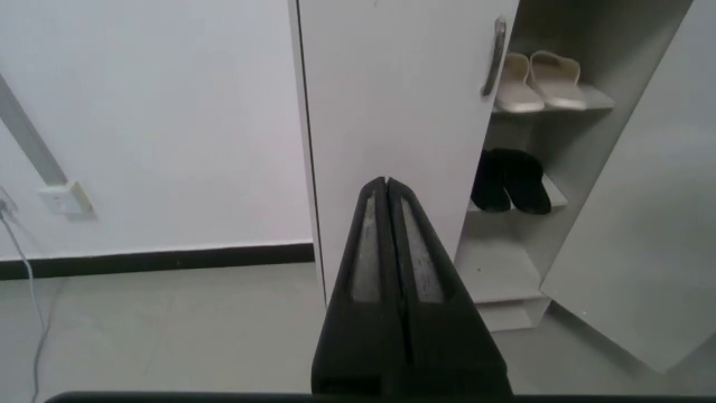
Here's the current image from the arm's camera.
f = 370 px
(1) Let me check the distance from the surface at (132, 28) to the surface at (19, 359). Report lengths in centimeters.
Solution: Estimated: 79.4 centimeters.
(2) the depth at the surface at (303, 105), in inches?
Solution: Roughly 17.5 inches.
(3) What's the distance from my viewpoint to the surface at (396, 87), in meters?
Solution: That's 0.452 meters.
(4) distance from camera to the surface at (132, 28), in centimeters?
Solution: Maybe 63.4 centimeters.
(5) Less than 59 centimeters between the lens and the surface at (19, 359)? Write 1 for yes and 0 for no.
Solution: 0
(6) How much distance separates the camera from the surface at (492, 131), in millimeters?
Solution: The camera is 831 millimeters from the surface at (492, 131).
